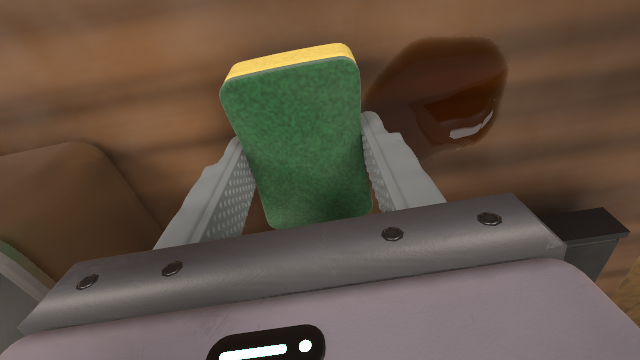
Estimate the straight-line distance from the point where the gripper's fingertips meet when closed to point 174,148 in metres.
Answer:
0.095

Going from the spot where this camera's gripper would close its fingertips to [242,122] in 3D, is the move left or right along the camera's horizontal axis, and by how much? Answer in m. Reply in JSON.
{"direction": "left", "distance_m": 0.029}

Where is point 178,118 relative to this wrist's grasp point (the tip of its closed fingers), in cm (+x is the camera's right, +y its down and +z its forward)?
(-8.2, -1.7, 1.6)

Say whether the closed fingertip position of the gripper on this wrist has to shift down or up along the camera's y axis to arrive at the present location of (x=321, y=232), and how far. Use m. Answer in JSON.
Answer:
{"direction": "down", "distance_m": 0.034}

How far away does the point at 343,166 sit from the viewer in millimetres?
168

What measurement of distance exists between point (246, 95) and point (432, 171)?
0.499 ft

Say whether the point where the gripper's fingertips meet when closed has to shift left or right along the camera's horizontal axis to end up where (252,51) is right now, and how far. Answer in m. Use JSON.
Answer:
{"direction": "left", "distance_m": 0.030}

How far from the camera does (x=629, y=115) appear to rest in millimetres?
214

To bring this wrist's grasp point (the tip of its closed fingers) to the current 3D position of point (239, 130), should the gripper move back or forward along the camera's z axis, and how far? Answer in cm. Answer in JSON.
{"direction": "back", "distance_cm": 3.2}

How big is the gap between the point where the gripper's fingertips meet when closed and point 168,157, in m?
0.102

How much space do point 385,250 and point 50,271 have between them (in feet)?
0.551

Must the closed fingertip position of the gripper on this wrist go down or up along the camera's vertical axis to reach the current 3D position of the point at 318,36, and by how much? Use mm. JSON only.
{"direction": "up", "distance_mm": 58}

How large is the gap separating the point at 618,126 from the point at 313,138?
8.61 inches

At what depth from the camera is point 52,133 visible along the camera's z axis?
0.667ft

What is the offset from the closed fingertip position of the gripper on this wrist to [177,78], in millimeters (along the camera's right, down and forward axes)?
(-76, -38, 1)

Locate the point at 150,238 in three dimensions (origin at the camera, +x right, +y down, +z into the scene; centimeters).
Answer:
(-12.7, 4.4, 23.6)

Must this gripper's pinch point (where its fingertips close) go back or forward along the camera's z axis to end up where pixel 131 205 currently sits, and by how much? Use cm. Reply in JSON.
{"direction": "forward", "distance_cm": 3.9}

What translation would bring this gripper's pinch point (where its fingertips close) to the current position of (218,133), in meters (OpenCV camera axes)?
(-0.059, -0.009, 0.024)

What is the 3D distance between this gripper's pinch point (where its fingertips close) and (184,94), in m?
0.081

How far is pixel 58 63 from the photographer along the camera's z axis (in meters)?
0.178
